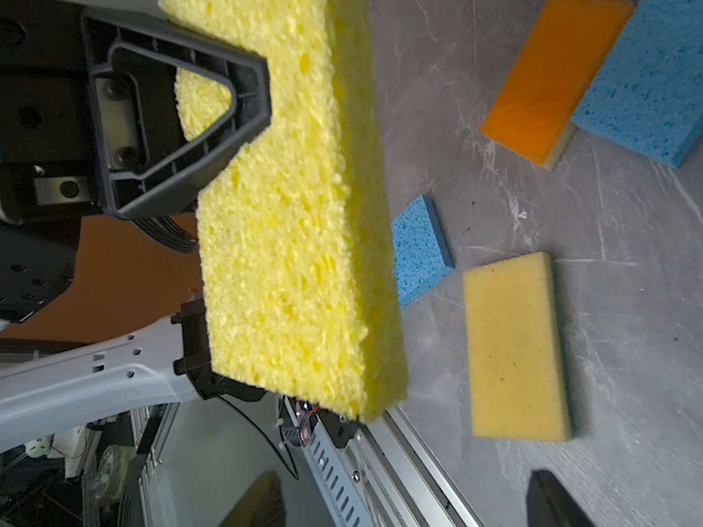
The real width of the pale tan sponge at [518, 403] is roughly 7 cm.
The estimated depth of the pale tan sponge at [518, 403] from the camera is 29 cm.
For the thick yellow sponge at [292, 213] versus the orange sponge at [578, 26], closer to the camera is the thick yellow sponge.
